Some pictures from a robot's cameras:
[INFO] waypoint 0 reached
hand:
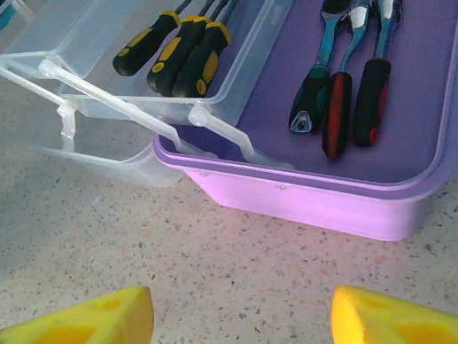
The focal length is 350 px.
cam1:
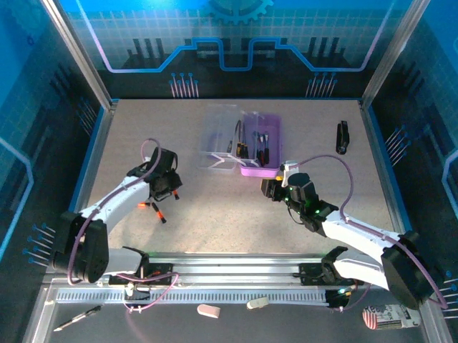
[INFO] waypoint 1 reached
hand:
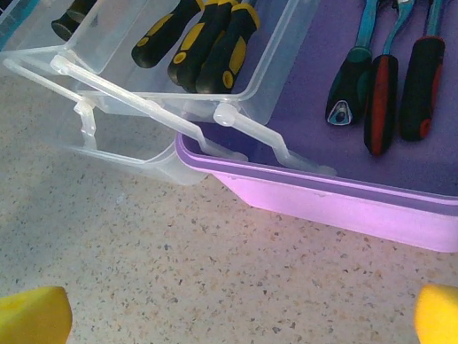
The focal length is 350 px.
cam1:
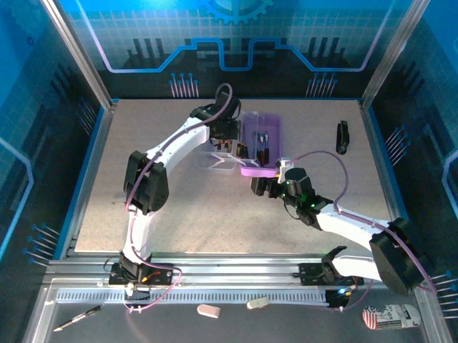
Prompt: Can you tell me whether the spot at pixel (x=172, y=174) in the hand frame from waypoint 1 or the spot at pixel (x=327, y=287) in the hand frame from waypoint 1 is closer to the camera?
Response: spot at pixel (x=327, y=287) in the hand frame from waypoint 1

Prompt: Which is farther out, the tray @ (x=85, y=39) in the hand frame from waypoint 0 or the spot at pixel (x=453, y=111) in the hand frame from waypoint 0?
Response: tray @ (x=85, y=39) in the hand frame from waypoint 0

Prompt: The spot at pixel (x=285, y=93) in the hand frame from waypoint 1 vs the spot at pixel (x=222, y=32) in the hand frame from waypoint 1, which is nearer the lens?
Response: spot at pixel (x=222, y=32) in the hand frame from waypoint 1

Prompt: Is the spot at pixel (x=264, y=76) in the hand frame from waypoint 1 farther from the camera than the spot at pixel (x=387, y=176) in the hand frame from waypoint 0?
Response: No

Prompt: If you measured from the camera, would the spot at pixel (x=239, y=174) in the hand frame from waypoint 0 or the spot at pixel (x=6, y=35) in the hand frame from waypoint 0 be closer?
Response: spot at pixel (x=239, y=174) in the hand frame from waypoint 0

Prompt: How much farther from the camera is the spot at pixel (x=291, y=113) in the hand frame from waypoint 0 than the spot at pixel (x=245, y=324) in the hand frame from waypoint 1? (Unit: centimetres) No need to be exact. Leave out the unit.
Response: 5

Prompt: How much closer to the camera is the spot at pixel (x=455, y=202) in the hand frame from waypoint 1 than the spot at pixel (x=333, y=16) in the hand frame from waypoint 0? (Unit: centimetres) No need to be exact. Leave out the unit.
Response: 17

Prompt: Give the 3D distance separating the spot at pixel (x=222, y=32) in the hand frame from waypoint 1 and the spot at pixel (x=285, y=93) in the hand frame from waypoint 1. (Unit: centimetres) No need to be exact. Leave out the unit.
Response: 9

